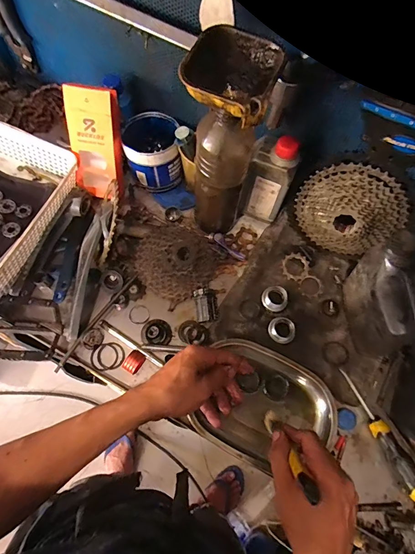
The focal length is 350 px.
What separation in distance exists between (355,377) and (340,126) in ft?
1.249

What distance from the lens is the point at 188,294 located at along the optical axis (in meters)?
0.582

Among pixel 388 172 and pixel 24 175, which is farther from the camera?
pixel 24 175

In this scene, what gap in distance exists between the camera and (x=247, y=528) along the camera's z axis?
1.143 meters

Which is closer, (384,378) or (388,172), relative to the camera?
(388,172)

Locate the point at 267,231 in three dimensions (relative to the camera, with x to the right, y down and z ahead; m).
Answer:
(0.109, -0.082, 0.626)

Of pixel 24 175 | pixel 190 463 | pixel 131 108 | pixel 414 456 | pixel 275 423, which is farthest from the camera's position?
pixel 190 463

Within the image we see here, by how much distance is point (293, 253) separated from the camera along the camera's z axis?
2.018 feet

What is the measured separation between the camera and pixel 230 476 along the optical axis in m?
1.213

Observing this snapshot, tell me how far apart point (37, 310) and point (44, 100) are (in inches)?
16.81

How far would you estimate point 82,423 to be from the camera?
0.368m

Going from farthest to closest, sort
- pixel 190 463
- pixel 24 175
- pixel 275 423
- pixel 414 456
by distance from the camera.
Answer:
pixel 190 463
pixel 24 175
pixel 414 456
pixel 275 423

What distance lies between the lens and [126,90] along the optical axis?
0.558 m

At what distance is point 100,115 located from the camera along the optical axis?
1.785ft

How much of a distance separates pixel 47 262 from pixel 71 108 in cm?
25.2

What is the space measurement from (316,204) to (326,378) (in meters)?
0.277

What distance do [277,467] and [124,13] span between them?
0.587m

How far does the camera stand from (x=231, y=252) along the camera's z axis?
602 millimetres

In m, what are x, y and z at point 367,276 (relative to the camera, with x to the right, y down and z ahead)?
(0.220, -0.001, 0.477)

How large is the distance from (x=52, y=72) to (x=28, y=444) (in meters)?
0.644

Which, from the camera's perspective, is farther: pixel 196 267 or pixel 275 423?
pixel 196 267

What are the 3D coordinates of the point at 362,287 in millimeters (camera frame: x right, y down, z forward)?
(222, 15, 494)

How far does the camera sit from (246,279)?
59.8 cm
